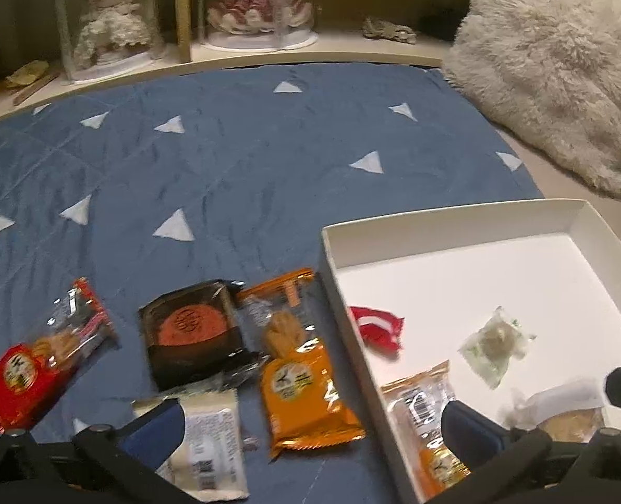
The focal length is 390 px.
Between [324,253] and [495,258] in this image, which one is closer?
[324,253]

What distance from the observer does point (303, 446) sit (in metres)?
0.216

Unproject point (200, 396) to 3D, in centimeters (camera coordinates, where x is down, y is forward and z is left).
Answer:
(8.3, 21.0, 6.5)

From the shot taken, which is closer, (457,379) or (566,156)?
(457,379)

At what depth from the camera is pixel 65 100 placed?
1.481 ft

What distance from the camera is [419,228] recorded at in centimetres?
32.4

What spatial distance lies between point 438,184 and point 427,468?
29.6 cm

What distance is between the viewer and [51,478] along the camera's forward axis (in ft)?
0.185

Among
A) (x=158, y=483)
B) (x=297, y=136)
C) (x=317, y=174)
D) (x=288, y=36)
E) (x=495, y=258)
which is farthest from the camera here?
(x=288, y=36)

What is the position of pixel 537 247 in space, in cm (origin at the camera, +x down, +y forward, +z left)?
(-1.3, 36.9, -24.4)

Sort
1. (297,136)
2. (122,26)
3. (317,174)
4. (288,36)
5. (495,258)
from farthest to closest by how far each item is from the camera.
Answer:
1. (288,36)
2. (122,26)
3. (297,136)
4. (317,174)
5. (495,258)

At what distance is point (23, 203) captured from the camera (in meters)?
0.327

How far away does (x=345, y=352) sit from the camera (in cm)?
27.8

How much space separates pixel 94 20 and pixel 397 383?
2.036 ft

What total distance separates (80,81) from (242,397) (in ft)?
1.789

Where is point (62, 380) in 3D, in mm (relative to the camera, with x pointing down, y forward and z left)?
(85, 228, 180)

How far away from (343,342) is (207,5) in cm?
57.7

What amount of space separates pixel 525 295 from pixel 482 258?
0.183 feet

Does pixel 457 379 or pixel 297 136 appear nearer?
pixel 457 379

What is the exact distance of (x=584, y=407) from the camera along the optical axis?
215 millimetres

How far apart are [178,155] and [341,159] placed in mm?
173

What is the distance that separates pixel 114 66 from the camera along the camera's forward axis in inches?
19.49

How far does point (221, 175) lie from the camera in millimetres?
377
